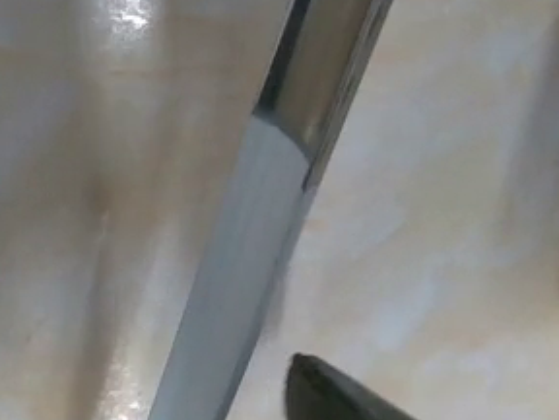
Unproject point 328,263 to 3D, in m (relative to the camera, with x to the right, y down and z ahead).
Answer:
(0.008, 0.010, 0.156)

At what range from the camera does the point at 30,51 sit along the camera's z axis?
11.7 cm

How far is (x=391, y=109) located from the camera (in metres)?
0.142

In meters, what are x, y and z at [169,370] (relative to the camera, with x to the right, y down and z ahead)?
(-0.020, 0.029, 0.150)

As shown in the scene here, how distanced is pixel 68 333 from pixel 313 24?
67mm

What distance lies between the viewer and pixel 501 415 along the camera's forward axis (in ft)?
0.634

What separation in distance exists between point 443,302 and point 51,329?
0.075 m

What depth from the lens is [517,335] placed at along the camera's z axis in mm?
181

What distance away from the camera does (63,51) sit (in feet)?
0.390

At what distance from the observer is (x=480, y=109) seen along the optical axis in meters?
0.147

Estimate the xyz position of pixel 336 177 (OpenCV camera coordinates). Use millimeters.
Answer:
(9, -5, 146)

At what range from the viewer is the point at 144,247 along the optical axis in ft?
0.464

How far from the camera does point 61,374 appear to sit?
151mm

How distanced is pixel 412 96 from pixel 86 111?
5.2cm

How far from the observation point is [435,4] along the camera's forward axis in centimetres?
13.5

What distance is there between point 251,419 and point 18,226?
67 millimetres
